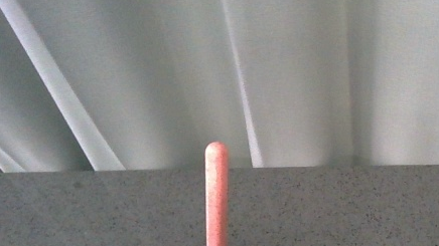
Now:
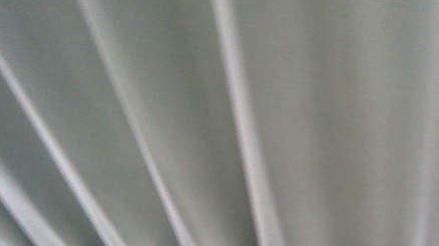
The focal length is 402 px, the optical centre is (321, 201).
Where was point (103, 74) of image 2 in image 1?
out of view
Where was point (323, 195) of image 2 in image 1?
[122, 55]
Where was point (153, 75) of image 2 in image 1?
out of view
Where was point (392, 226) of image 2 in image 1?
[220, 97]
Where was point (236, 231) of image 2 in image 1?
[39, 116]
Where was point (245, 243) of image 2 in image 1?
[57, 132]
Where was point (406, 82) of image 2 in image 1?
out of view
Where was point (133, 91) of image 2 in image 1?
out of view
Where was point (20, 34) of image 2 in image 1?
out of view
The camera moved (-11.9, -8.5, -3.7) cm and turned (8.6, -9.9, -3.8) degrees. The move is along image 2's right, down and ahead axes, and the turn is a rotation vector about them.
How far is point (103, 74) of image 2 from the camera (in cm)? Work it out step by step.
Match in image 1: out of view, so can't triangulate
Depth ~ 44.1 cm
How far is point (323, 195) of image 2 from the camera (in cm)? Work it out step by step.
Match in image 1: (122, 55)
Lens distortion: small
Without the rotation = (122, 55) rotated by (-8.6, 9.9, 3.8) degrees = (216, 118)
Shift in x = 216 - 323 = -107 px
Pixels from centre = 216 - 321 = -105 px
Depth = (focal length * move right - pixels from centre * move ahead) / shift = (402 * (-11.9) - (-105) * (-3.7)) / (-107) = (-4783.8 - 388.5) / (-107) = -5172.3 / (-107) = 48.3 cm
